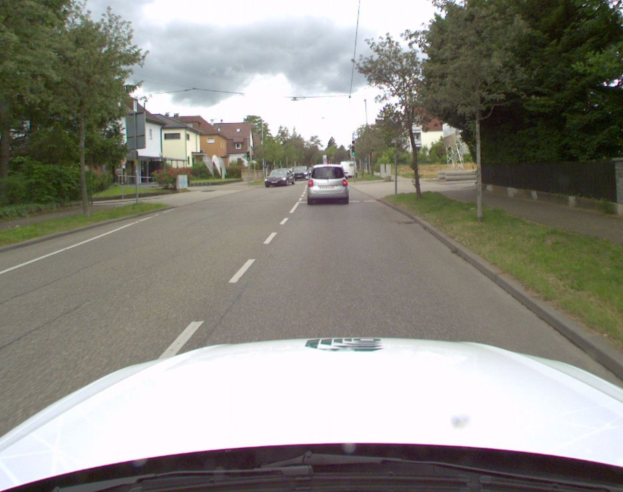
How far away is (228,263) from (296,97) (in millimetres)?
24351

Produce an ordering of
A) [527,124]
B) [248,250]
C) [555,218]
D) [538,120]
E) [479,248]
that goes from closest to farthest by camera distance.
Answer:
1. [479,248]
2. [248,250]
3. [555,218]
4. [538,120]
5. [527,124]

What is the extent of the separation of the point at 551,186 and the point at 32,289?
40.6 ft

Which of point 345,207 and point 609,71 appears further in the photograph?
point 345,207

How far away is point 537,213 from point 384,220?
3826mm

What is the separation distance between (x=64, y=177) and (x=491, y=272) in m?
18.2

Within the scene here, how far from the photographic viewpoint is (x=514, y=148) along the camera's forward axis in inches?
581

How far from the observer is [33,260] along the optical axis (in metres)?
8.96

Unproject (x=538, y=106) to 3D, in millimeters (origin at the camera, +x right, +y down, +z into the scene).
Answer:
(5877, -3510, 11187)

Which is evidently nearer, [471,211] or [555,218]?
[555,218]

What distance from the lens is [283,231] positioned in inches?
429

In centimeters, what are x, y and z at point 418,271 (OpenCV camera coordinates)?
(154, 34, 663)

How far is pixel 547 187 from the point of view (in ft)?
42.6

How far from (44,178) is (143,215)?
188 inches

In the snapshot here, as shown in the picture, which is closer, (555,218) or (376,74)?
(555,218)

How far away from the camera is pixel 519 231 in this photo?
26.8 ft

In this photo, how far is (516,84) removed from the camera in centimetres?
1137

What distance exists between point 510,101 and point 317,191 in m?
7.62

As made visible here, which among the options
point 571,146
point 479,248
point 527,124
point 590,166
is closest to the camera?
point 479,248

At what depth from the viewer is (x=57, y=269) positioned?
25.3ft

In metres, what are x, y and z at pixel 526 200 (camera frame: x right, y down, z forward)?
(6.48, -1.35, 13.47)

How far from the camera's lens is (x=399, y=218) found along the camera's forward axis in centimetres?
1279

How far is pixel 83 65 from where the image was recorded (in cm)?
1431
